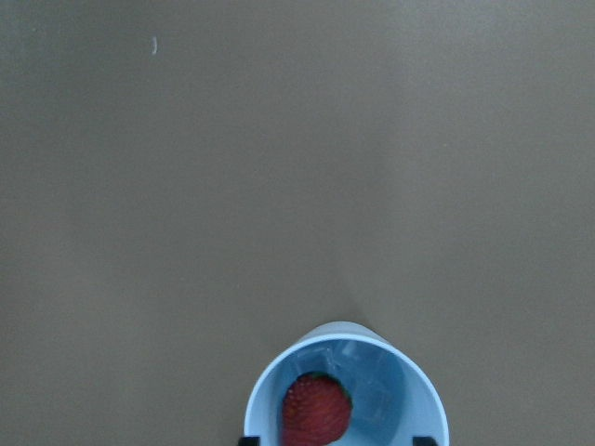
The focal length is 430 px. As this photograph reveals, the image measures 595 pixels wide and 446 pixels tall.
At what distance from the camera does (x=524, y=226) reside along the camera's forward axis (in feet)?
0.78

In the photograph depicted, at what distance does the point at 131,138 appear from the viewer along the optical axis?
25.8cm

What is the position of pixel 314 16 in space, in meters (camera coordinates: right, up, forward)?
(0.009, 0.121, 0.252)

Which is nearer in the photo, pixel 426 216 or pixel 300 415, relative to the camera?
pixel 300 415

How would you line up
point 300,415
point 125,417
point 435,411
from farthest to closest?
point 125,417 > point 300,415 > point 435,411

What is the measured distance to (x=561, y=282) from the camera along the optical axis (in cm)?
23.6

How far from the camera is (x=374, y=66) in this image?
248 millimetres

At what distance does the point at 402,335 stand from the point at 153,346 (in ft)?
0.47

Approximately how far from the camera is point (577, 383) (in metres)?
0.23

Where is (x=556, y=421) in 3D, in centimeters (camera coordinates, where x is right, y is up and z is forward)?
(14.1, -10.9, 23.4)

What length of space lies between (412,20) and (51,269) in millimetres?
259

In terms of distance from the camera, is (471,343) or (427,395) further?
(471,343)

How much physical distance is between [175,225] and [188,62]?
0.10m

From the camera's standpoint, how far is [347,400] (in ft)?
0.68

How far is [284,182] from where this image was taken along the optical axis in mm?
250

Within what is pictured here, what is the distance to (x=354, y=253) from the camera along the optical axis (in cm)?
24.6

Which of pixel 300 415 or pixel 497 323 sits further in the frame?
pixel 497 323

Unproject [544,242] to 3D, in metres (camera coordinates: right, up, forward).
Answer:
(0.136, -0.011, 0.238)

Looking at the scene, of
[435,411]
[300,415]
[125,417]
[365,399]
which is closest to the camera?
[435,411]

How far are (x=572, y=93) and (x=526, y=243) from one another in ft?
0.29

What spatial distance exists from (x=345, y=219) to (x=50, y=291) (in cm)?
18.2

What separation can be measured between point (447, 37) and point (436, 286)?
5.60 inches

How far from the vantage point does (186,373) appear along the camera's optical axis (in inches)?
9.86
